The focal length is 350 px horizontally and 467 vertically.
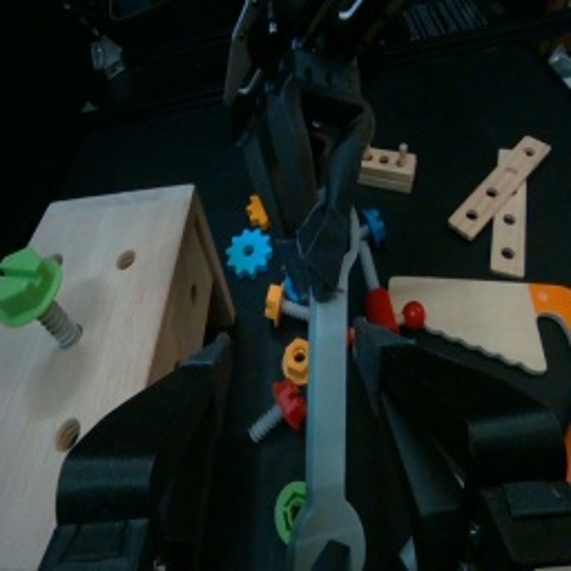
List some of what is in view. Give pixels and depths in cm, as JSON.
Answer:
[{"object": "green bolt", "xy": [27, 286], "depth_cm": 16.2}, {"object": "toy saw", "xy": [502, 324], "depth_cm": 29.5}]

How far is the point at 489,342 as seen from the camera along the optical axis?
289 millimetres

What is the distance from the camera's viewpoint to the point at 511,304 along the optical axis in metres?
0.303

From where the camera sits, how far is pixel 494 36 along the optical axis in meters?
0.529

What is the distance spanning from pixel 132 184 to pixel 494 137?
47.4cm

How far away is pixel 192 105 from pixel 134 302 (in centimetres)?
42.9

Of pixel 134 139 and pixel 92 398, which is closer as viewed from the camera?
pixel 92 398

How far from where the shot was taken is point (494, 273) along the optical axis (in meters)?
0.327

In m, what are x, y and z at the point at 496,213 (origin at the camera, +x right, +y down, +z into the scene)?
(0.215, -0.058, 0.356)

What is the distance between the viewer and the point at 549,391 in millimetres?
270

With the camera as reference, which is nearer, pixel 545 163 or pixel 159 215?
pixel 159 215

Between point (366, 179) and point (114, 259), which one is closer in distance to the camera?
point (114, 259)

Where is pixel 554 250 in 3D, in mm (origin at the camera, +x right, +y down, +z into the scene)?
(256, -27, 331)

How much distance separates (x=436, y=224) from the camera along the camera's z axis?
37.0cm

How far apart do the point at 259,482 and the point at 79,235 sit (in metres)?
0.188

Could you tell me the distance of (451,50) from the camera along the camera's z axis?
53.6 centimetres

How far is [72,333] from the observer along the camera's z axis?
0.637ft

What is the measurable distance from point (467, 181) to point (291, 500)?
0.322 meters
